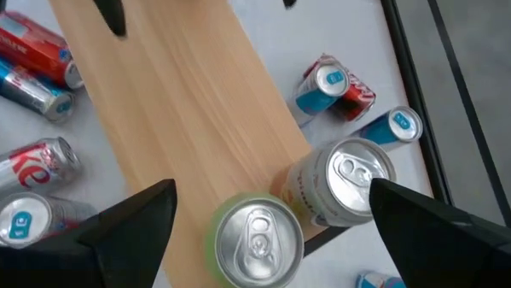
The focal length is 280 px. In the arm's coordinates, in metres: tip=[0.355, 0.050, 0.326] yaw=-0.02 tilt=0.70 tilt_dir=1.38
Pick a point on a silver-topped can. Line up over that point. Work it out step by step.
Silver-topped can: at (322, 185)
Going straight down, the gripper lands at: (250, 212)
Offset right in the image ≈ 0.050 m
Offset up in the image ≈ 0.020 m
Image right, in the arm's axes = (cos(yaw), sin(yaw)) = (cos(-0.02), sin(-0.02)) = (1.000, -0.020)
Image up, in the arm's axes = (-sin(yaw), cos(yaw)) = (0.020, 1.000)
Move = offset right × image right + offset up × image up = 0.050 × (1.000, -0.020) + 0.020 × (0.020, 1.000) = (0.050, 0.019) m
Target = tip + move = (0.355, 0.050) + (0.050, 0.019) = (0.405, 0.069) m
Length of the move = √(0.050² + 0.019²) = 0.053 m
Lined up before the move (within 0.02 m)? 0.053 ≥ 0.02, so no
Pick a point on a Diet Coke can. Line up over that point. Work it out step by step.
Diet Coke can: at (39, 166)
Going straight down, the gripper lands at: (250, 212)
Offset right in the image ≈ -0.234 m
Offset up in the image ≈ 0.069 m
Image right, in the arm's axes = (cos(yaw), sin(yaw)) = (cos(-0.02), sin(-0.02)) = (1.000, -0.020)
Image up, in the arm's axes = (-sin(yaw), cos(yaw)) = (0.020, 1.000)
Move = offset right × image right + offset up × image up = -0.234 × (1.000, -0.020) + 0.069 × (0.020, 1.000) = (-0.233, 0.074) m
Target = tip + move = (0.355, 0.050) + (-0.233, 0.074) = (0.122, 0.124) m
Length of the move = √((-0.233)² + 0.074²) = 0.244 m
Lined up before the move (within 0.02 m)? 0.244 ≥ 0.02, so no
